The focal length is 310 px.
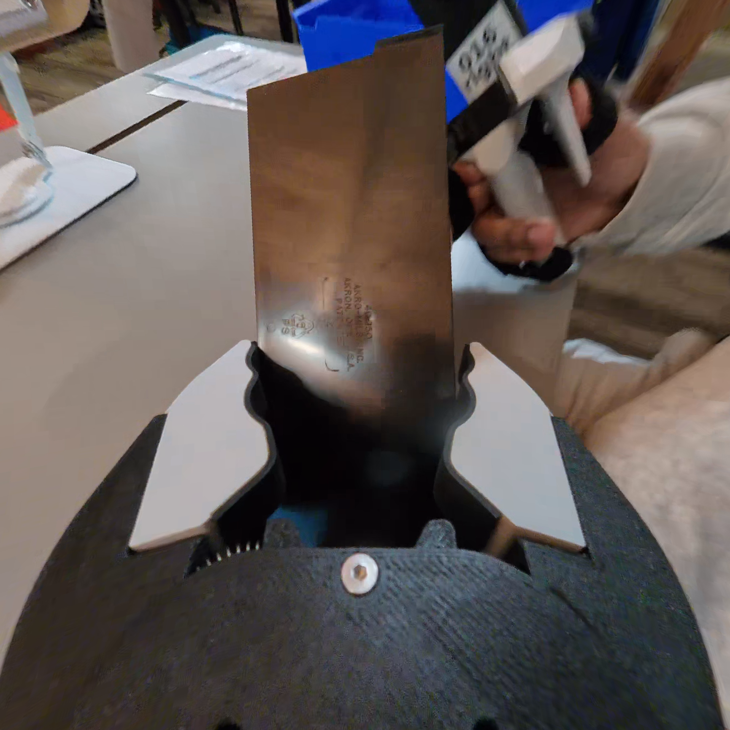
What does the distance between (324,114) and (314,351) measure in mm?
86

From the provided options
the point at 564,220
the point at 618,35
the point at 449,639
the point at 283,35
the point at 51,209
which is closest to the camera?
the point at 449,639

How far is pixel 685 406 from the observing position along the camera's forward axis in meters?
0.212

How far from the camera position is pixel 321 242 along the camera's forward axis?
11.3 centimetres

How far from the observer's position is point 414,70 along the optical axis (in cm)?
10.4

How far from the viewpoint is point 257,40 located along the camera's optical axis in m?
0.599

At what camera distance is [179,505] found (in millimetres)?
64

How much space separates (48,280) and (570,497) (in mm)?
408

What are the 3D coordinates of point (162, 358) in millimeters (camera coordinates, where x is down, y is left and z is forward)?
(-5, 155, 235)

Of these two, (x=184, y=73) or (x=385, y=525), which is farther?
(x=184, y=73)

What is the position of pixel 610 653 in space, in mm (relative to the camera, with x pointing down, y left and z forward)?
(39, -34, 42)

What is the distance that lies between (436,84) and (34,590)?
162mm

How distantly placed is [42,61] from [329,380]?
4664 mm

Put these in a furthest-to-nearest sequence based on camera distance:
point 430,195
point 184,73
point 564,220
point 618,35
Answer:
point 618,35
point 184,73
point 564,220
point 430,195

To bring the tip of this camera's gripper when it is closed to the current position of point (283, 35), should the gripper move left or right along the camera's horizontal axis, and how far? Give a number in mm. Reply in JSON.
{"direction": "left", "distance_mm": 649}

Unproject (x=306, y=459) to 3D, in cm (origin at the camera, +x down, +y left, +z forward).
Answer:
(3.5, 2.2, 11.6)

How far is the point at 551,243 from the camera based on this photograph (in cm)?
19.3

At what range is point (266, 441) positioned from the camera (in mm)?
79

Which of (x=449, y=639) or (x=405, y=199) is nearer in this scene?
(x=449, y=639)

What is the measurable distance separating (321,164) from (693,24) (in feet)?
9.875

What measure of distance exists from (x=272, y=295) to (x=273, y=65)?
25.74 inches

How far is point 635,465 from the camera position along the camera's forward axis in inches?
8.06

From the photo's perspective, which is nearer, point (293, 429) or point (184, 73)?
point (293, 429)

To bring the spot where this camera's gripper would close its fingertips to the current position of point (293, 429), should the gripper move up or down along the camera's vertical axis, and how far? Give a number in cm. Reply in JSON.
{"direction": "down", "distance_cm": 3.4}

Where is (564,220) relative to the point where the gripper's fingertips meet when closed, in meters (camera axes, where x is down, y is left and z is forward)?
(-0.095, -0.145, 0.076)

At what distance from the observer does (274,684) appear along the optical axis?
3.9 cm

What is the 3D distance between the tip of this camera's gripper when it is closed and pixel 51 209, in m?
0.411
